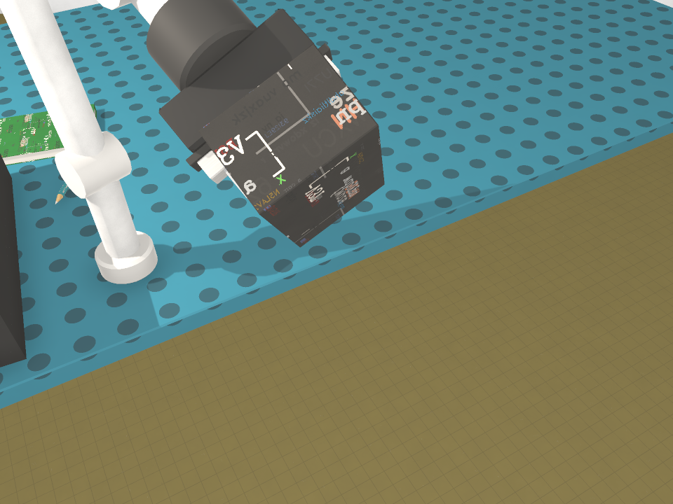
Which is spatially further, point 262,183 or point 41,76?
point 41,76

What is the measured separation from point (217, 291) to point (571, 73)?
2.729 feet

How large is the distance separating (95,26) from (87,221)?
73.3cm

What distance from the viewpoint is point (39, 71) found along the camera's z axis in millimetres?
643

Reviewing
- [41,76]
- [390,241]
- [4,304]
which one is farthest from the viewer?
[390,241]

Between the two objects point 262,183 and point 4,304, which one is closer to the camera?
point 262,183

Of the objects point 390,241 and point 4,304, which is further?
point 390,241

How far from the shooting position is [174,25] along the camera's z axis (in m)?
0.430

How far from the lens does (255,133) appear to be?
1.216 ft

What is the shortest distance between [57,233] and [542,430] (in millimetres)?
1162

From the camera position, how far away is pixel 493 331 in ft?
5.627

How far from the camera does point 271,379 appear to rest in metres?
1.619

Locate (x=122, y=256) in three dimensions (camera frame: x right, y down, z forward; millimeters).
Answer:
(-277, 6, 805)

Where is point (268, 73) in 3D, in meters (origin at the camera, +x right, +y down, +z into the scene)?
(-0.048, -0.127, 0.441)

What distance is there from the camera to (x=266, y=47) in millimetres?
443

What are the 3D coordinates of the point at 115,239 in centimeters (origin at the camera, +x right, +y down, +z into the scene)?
(-27.9, -1.6, 78.4)

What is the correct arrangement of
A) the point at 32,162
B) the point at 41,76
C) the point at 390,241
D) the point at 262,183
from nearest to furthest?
the point at 262,183, the point at 41,76, the point at 390,241, the point at 32,162

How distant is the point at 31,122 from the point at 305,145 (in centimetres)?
91.8

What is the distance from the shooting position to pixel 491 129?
107.0cm

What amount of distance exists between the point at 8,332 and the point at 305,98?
0.515m

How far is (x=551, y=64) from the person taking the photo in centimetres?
123.8

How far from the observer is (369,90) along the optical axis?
1.183 m

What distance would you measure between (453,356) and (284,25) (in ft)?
4.383
